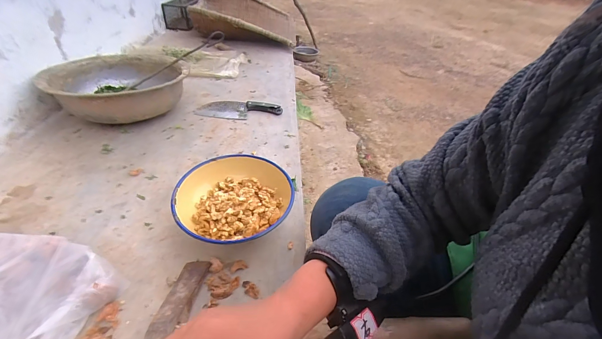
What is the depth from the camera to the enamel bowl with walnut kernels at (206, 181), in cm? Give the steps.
Opposite edges: (171, 197), (294, 197)
Real span across the view ≈ 21.8 cm
Apparent span = 294 - 171 = 123 px
Focal length ≈ 280 px
Distance = focal length · real span / apparent span = 280 · 21.8 / 123 = 49.6 cm
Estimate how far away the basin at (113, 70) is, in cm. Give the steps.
Opposite edges: (34, 84), (183, 84)
Real span across the view ≈ 40.3 cm
Apparent span = 183 - 34 = 149 px
Distance = focal length · real span / apparent span = 280 · 40.3 / 149 = 75.7 cm
